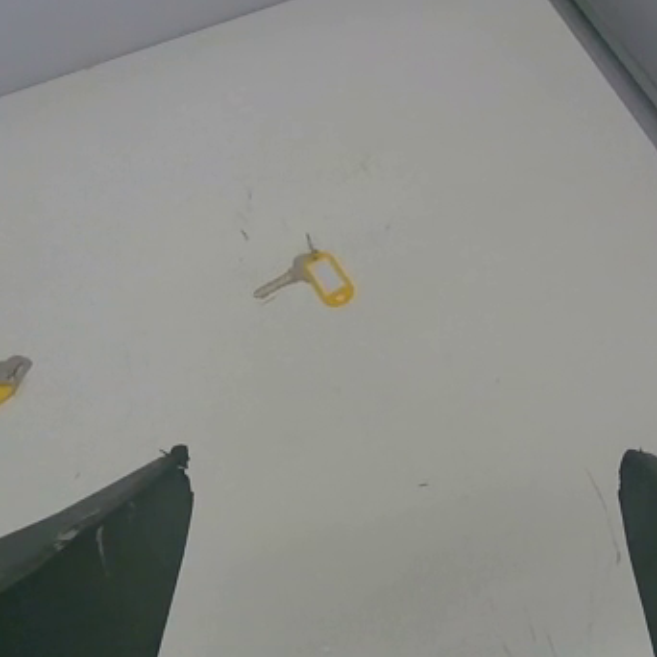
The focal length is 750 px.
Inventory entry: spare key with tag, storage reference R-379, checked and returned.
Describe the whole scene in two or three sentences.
A metal key with a yellow tag lies on a plain, pale surface marked with a few scuffs. Part of another metal and yellow item shows at the left edge. Two dark gripper fingers reach in from the bottom corners.
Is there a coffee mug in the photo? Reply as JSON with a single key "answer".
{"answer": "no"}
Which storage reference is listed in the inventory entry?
The storage reference is R-379.
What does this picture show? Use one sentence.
It shows a key with a yellow tag on a pale, lightly scuffed surface, seen from between two dark gripper fingers.
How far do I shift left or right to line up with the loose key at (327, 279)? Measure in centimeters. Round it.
5 to the left
